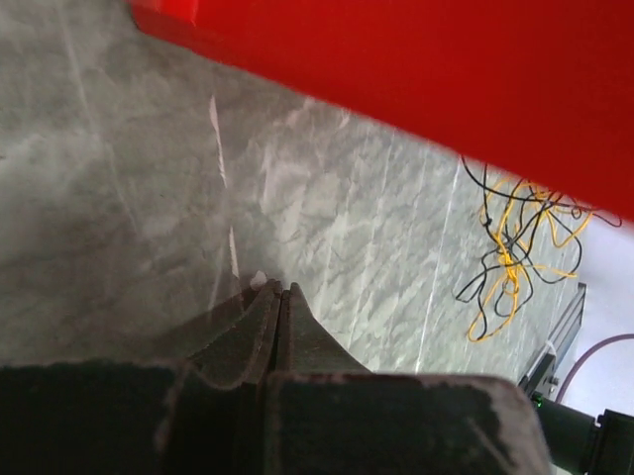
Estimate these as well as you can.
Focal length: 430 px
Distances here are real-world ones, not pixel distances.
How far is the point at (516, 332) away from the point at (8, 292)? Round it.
43 cm
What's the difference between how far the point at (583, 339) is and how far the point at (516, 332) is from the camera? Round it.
28 cm
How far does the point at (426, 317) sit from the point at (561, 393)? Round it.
62 cm
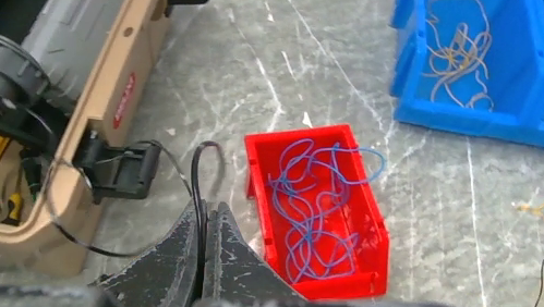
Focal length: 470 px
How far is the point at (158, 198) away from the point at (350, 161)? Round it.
22 cm
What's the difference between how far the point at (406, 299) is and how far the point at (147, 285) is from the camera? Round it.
44 cm
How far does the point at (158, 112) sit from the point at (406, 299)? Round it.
37 cm
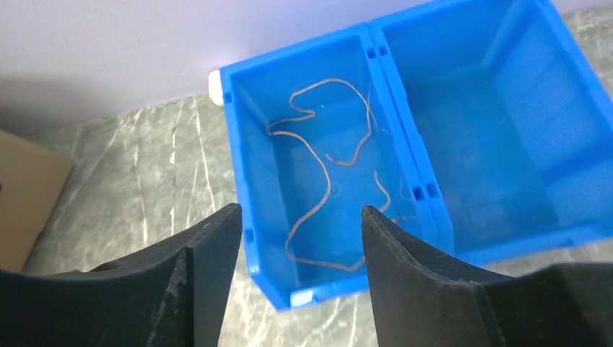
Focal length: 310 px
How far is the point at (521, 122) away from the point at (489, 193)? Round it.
8 cm
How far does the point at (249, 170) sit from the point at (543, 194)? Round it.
30 cm
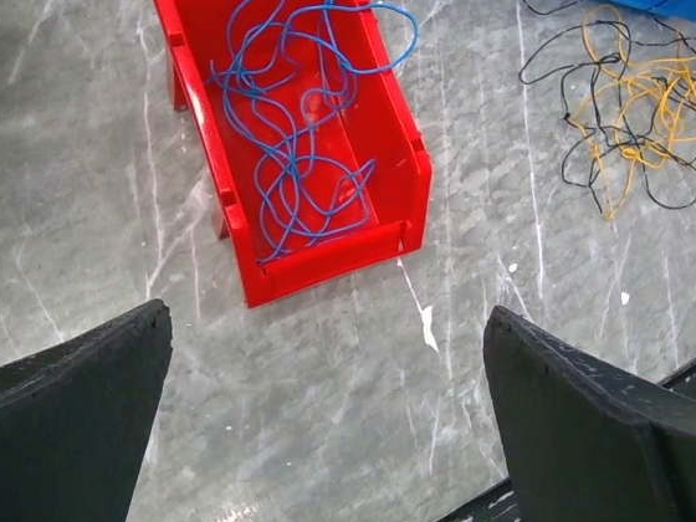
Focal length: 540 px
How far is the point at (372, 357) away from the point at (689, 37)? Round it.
44 cm
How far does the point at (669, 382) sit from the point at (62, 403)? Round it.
47 cm
